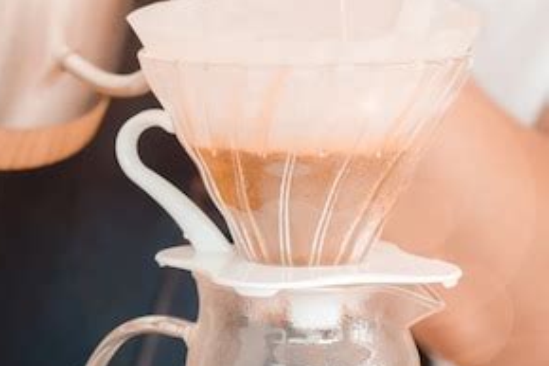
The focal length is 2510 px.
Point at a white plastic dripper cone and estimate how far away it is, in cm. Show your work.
Position in the image: (307, 105)
Edges: (175, 128), (466, 71)
Span in pixels = √((466 − 175)² + (128 − 71)²) = 297 px
True span ≈ 10.3 cm
Distance from the camera = focal length × true span ÷ span in pixels = 2510 × 10.3 ÷ 297 = 87.0 cm
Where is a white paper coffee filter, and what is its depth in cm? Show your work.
Position in the image: (311, 25)
Edges: (133, 25), (478, 21)
Span in pixels = √((478 − 133)² + (25 − 21)²) = 345 px
True span ≈ 12.4 cm
Distance from the camera = focal length × true span ÷ span in pixels = 2510 × 12.4 ÷ 345 = 90.2 cm
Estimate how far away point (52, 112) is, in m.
1.018
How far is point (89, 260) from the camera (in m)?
1.344
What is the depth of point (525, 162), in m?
1.145
